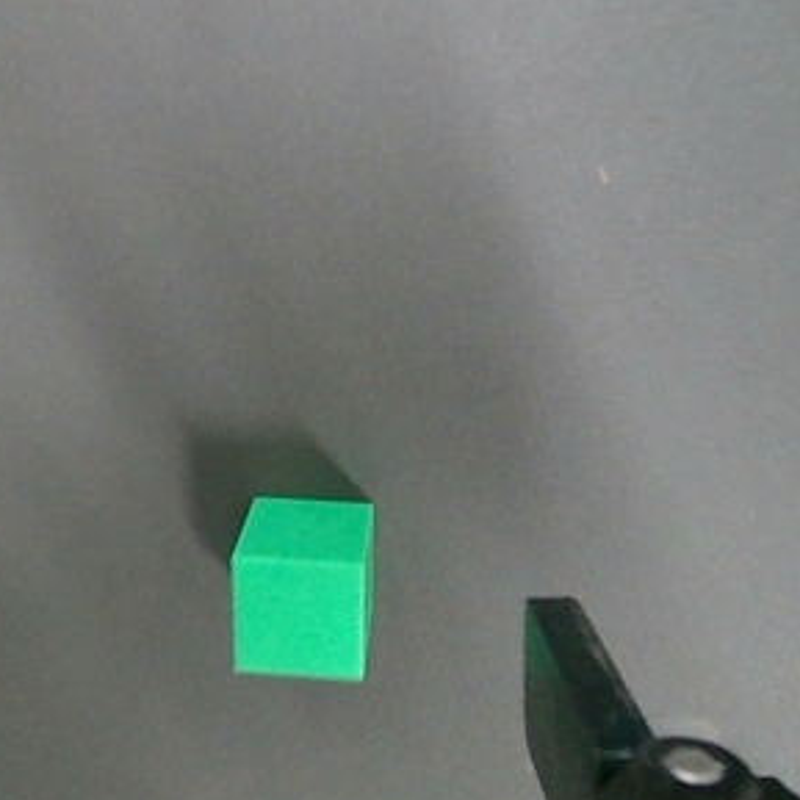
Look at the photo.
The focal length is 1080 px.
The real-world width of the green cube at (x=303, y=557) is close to 3.6 cm.
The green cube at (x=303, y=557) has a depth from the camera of 27.7 cm.
